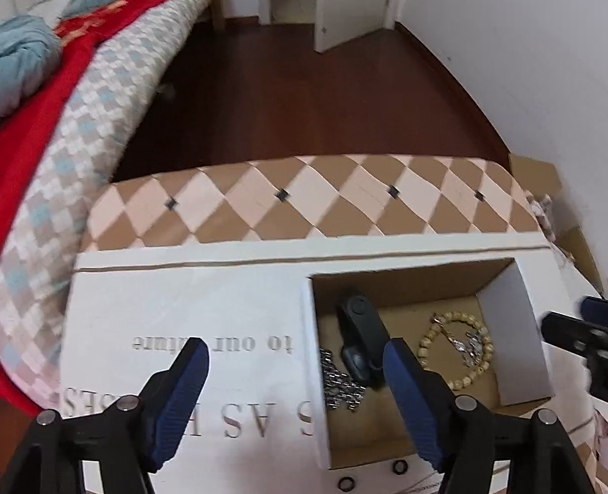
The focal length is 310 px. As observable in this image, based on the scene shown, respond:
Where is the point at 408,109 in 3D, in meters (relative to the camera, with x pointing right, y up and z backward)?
(0.455, 0.600, -1.178)

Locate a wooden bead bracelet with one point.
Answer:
[429,340]

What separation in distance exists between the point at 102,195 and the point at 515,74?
133.2 centimetres

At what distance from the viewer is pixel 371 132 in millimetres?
1072

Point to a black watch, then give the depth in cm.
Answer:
(359, 330), 19.6 cm

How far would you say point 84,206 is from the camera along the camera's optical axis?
0.337 meters

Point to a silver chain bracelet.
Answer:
(341, 383)

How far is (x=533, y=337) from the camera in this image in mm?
182

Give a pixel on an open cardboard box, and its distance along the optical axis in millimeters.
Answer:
[518, 336], 201 millimeters

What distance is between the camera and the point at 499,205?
33.0cm

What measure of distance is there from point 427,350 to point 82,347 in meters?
0.319

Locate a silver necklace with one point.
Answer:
(465, 346)

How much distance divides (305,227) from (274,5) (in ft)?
8.559

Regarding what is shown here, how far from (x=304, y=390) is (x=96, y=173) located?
1.334 ft

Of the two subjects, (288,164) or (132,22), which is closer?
(288,164)

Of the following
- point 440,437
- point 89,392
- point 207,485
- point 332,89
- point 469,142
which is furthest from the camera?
point 332,89

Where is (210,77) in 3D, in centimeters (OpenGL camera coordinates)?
(-44.3, 82.9, -126.4)

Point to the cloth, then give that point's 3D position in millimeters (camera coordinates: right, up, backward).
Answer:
(192,310), at (-98, -55, -251)

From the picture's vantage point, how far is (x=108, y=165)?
39.2 cm

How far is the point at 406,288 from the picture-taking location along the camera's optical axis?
0.228m

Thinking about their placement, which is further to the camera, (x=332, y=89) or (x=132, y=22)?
(x=332, y=89)

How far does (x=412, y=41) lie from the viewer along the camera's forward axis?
1.563 m

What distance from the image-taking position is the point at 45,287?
0.260m
